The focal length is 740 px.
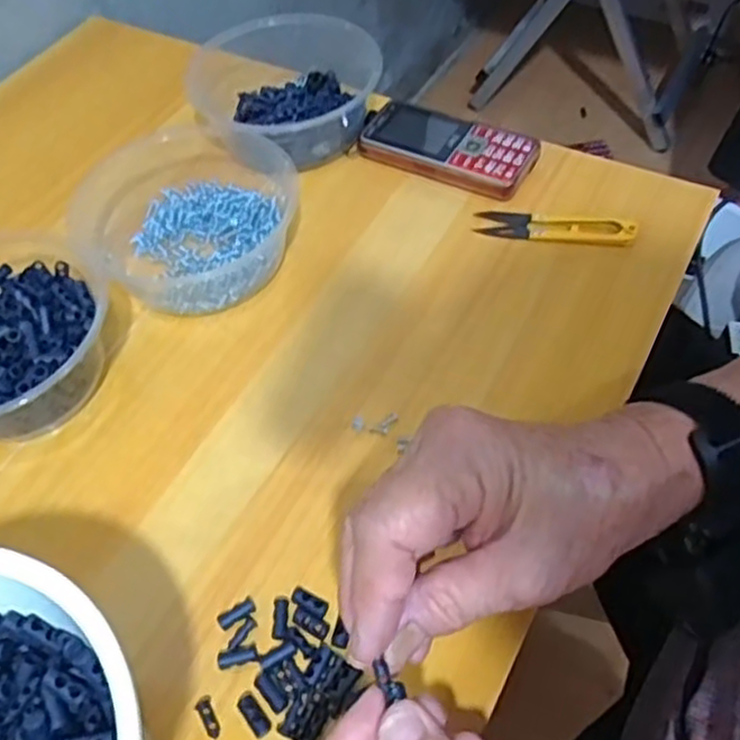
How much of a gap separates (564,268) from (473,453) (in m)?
0.272

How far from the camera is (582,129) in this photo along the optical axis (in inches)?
56.76

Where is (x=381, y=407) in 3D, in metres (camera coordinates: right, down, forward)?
(0.007, 0.022, 0.431)

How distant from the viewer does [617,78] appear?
1408 mm

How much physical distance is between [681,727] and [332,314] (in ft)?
0.972

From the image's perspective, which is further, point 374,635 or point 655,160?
point 655,160

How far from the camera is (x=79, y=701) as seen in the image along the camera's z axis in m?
0.281

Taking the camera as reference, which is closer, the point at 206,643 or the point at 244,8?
the point at 206,643

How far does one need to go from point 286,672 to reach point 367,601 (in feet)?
0.385

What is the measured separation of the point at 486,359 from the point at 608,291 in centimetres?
10.2

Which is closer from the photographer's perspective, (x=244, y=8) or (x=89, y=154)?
(x=89, y=154)

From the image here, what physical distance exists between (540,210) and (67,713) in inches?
16.21

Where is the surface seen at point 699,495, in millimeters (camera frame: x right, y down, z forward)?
(128, 49, 285)

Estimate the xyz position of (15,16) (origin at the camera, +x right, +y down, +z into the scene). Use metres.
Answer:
(-0.318, -0.317, 0.666)

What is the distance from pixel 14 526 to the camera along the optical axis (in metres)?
0.404

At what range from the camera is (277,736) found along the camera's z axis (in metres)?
0.332

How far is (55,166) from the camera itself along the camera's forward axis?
609 mm

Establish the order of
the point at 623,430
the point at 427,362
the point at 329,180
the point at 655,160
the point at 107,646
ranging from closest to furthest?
the point at 107,646, the point at 623,430, the point at 427,362, the point at 329,180, the point at 655,160

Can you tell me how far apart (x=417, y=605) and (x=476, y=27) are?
5.164ft

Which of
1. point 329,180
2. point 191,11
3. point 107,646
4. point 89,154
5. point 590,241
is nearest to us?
point 107,646

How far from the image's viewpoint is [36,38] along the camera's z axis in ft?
2.276

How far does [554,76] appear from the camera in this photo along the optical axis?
1.447 metres

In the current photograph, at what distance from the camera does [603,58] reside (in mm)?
1473
